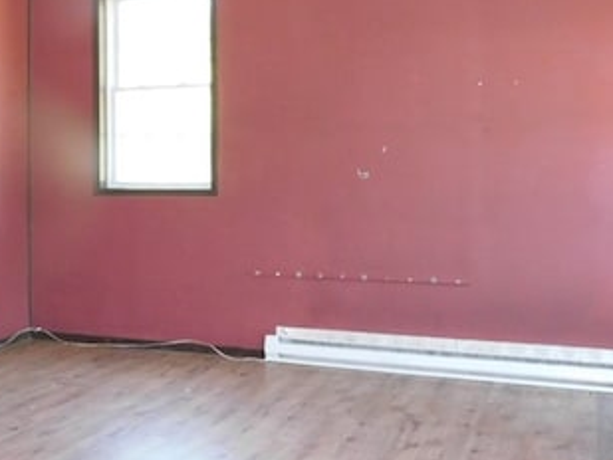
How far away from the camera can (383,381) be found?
4715mm

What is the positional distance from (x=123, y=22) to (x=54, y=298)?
2.15 meters

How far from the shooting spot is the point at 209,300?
5301 millimetres

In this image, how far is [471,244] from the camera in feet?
15.7

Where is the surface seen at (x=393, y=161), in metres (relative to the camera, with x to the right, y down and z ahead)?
(0.54, -0.44, 4.88)

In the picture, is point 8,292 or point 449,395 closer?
point 449,395

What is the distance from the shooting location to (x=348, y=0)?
4.86 m

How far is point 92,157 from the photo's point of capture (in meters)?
5.51

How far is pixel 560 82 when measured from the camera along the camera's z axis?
15.0ft

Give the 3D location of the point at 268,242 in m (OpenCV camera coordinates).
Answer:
(-0.26, 0.08, 5.16)

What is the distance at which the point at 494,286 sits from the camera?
15.6 feet

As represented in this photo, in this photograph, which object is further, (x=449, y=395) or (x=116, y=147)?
(x=116, y=147)

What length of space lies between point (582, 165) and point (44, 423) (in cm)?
330

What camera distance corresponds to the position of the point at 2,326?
215 inches

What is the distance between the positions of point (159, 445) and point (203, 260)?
72.9 inches

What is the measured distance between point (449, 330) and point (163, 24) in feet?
9.44

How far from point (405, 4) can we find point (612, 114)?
1.36m

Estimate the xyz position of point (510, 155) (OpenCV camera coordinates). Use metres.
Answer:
(1.21, -0.46, 4.69)

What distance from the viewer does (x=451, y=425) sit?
398 cm

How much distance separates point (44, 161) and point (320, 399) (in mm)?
2820
